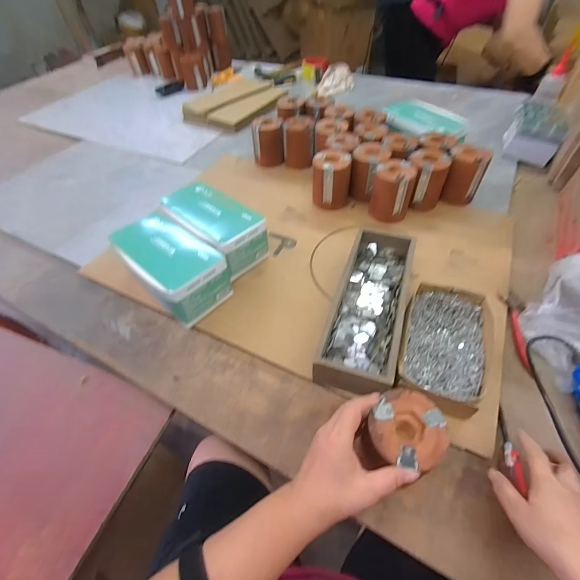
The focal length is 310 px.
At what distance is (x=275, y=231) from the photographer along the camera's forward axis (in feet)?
2.145

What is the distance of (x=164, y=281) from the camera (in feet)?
1.525

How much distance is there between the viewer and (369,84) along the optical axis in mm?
1109

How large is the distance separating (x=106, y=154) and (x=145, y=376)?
73.8cm

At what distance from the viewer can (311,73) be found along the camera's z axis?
116.4cm

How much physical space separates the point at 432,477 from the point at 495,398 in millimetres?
140

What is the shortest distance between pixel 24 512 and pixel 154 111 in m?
1.117

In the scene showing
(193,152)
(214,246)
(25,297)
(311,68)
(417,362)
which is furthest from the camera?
(311,68)

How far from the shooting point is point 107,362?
49.5 cm

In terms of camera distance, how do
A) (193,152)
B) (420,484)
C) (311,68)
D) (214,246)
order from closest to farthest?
1. (420,484)
2. (214,246)
3. (193,152)
4. (311,68)

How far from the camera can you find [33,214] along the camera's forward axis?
2.377ft

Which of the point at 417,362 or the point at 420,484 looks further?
the point at 417,362

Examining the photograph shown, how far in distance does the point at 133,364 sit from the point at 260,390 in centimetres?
20.5

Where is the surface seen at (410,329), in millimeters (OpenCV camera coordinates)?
(178, 58, 461)

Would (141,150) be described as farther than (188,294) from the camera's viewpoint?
Yes

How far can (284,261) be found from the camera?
60.2 centimetres

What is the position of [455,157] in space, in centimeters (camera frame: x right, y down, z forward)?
(33.1, -26.6, 63.0)

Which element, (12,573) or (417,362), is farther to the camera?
(12,573)

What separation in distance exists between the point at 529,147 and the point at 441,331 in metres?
0.614

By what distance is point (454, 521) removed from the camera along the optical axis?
0.347 m

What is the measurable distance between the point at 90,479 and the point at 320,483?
1.719 feet

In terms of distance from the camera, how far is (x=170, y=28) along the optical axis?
116.3 centimetres

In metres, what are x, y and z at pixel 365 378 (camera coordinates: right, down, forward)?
(0.091, 0.107, 0.382)
